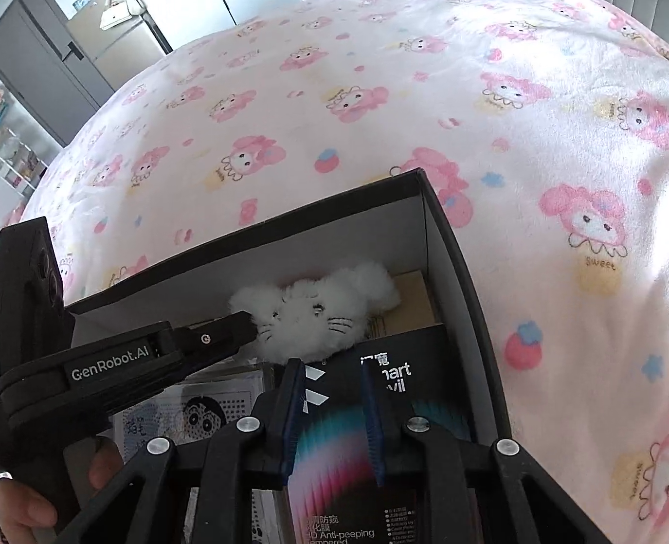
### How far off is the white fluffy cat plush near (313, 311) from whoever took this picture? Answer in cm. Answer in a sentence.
The camera is 15.7 cm from the white fluffy cat plush near (313, 311).

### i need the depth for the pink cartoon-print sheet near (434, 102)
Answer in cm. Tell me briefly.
28.6 cm, roughly.

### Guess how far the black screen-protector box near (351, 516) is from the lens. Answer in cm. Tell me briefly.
About 11.5 cm from the camera.

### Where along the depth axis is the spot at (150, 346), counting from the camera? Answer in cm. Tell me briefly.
Maybe 9.8 cm.

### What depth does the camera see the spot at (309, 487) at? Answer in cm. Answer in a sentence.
It's roughly 12.9 cm from the lens.

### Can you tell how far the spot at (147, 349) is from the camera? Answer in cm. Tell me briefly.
Maybe 9.5 cm.

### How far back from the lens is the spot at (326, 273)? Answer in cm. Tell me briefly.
Maybe 17.6 cm.

